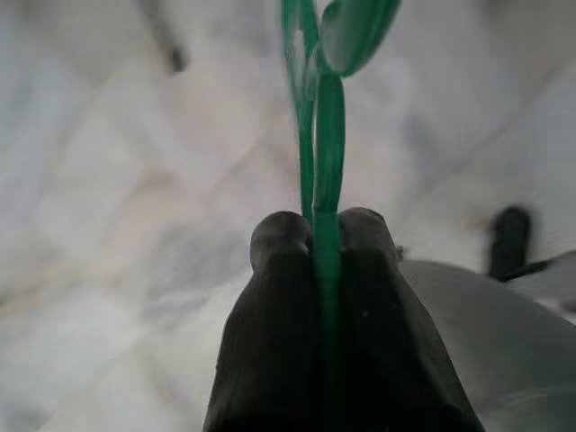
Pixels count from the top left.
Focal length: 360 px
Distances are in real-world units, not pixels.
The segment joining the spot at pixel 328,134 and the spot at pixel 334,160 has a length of 6 millimeters.
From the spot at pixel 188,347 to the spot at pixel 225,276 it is 148 millimeters.
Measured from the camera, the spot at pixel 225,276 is 607 millimeters away.
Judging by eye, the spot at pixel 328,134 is 80 millimeters from the camera.
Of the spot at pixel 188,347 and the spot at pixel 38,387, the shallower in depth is the spot at pixel 188,347.
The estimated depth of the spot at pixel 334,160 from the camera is 83 millimeters.
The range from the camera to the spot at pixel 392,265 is 74 millimeters.
